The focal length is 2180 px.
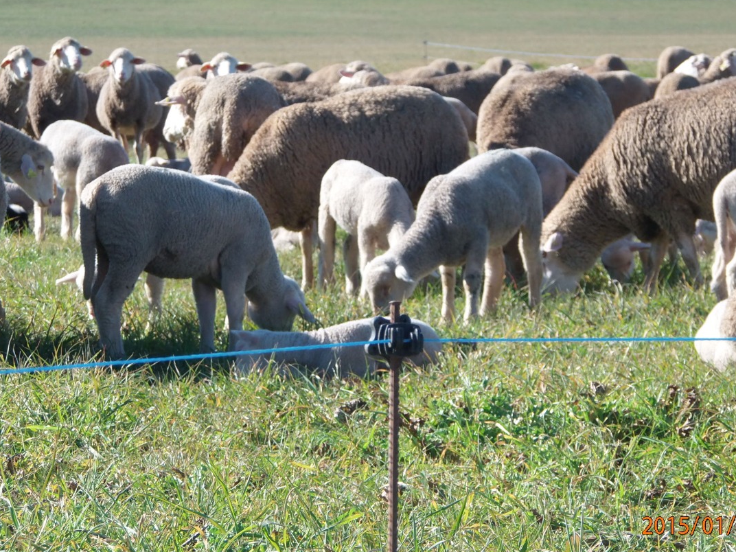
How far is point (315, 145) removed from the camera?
17.6 m

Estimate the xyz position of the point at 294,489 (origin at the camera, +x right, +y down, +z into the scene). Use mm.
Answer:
(-257, 743, 7579)

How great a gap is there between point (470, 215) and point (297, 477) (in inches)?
221

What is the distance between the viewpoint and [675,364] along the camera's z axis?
10451mm

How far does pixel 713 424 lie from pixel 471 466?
1215mm

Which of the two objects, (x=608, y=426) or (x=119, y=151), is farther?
(x=119, y=151)

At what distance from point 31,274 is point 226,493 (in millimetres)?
8001

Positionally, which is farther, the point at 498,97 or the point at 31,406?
the point at 498,97

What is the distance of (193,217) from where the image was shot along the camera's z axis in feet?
37.5

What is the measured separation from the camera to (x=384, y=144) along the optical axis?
17.9m

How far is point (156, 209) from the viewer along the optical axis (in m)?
11.2

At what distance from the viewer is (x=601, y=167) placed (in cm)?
1683

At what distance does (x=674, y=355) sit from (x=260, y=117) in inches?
356

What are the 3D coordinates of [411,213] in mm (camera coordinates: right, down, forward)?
(298, -430, 14911)

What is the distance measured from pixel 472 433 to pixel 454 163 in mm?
9510

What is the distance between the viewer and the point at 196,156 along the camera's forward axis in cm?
1961

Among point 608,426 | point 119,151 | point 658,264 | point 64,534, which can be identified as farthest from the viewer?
point 119,151

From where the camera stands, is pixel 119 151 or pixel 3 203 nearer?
pixel 3 203

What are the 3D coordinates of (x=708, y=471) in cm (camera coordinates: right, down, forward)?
(125, 72, 801)

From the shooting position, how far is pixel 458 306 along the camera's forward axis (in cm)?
1482

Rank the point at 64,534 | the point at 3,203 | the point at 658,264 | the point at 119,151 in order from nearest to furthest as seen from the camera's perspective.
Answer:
1. the point at 64,534
2. the point at 3,203
3. the point at 658,264
4. the point at 119,151

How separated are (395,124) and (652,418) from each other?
9.33 metres

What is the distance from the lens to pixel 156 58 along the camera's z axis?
66176 millimetres
